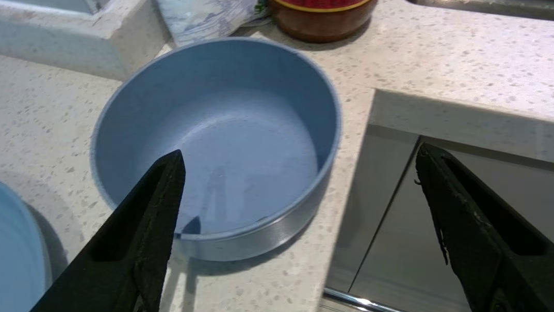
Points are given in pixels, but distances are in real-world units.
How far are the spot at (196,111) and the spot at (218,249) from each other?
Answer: 11.0 cm
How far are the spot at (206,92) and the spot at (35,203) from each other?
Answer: 13.8 cm
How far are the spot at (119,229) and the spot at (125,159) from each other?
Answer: 11.4 cm
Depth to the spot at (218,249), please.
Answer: 14.5 cm
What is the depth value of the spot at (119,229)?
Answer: 8.4 cm
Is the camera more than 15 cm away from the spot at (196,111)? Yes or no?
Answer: yes
